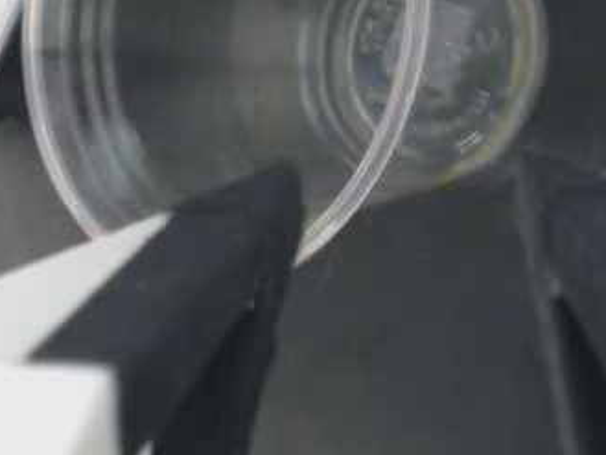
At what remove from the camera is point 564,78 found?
230 mm

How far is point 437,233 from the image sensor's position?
24.8 cm

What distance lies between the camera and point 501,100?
0.774 feet

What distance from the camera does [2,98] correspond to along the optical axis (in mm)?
315

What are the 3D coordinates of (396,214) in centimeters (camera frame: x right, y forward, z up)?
(2.0, 25.6, 0.3)

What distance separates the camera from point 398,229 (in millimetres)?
255

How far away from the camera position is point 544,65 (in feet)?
0.764

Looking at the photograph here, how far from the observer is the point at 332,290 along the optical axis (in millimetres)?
267

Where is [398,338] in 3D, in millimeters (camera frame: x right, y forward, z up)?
(21, 255, -24)

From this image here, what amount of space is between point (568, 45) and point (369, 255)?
0.212 ft

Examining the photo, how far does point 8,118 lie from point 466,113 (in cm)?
16.3

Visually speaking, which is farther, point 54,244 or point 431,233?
point 54,244

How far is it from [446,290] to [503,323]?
0.015m

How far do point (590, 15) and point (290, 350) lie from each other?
104mm

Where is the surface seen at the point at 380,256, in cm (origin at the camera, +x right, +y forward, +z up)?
(1.7, 25.8, -0.6)

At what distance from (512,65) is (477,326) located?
0.178ft

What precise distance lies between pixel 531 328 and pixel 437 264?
1.03 inches

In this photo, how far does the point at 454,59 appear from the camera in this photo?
0.765 ft

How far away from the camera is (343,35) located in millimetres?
229
